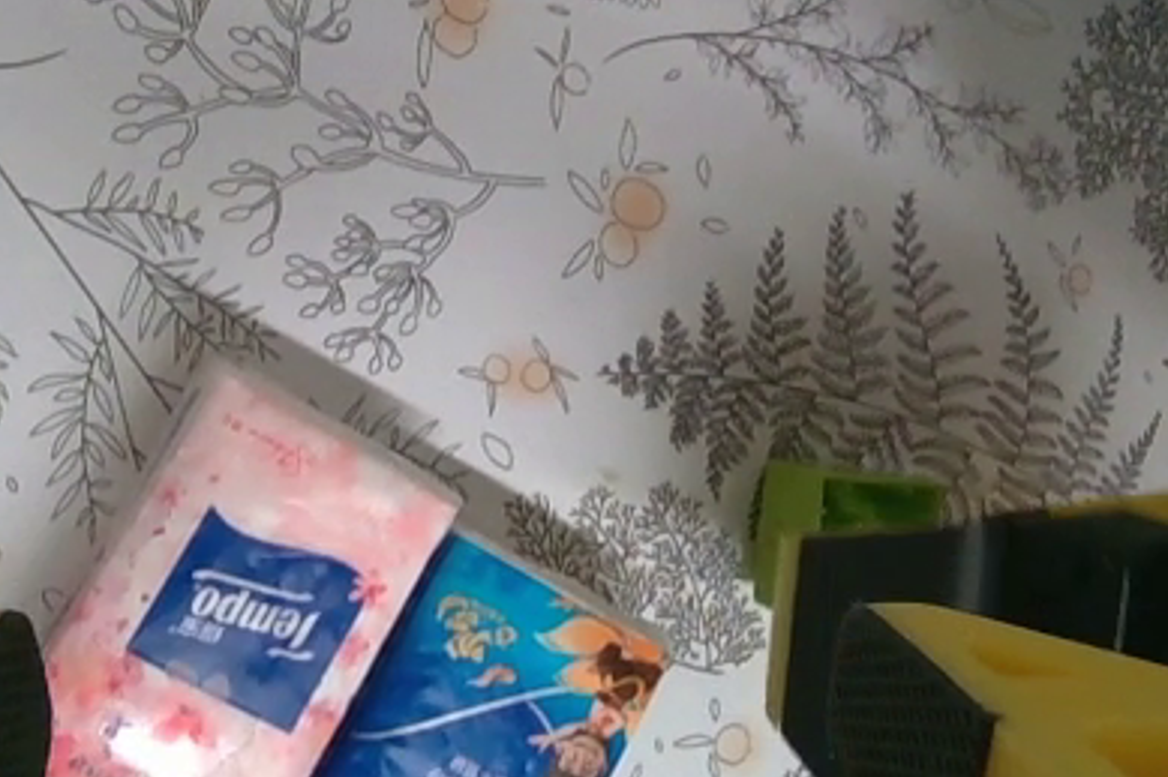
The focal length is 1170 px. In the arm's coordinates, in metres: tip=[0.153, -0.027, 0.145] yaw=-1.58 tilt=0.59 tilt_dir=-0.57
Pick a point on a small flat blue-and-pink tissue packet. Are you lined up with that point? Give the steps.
Small flat blue-and-pink tissue packet: at (232, 628)
Going straight down, the gripper lands at: (216, 460)
Error right in the image ≈ 0.002 m
Error up in the image ≈ -0.028 m
Image right, in the arm's axes = (cos(yaw), sin(yaw)) = (cos(-1.58), sin(-1.58)) = (-0.009, -1.000)
Image up, in the arm's axes = (-sin(yaw), cos(yaw)) = (1.000, -0.009)
Move = error right × image right + error up × image up = 0.002 × (-0.009, -1.000) + (-0.028) × (1.000, -0.009) = (-0.028, -0.002) m
New position = tip + move = (0.153, -0.027) + (-0.028, -0.002) = (0.125, -0.029) m
Distance to move = √((-0.028)² + (-0.002)²) = 0.028 m
Lined up (within 0.02 m)? 0.028 ≥ 0.02, so no
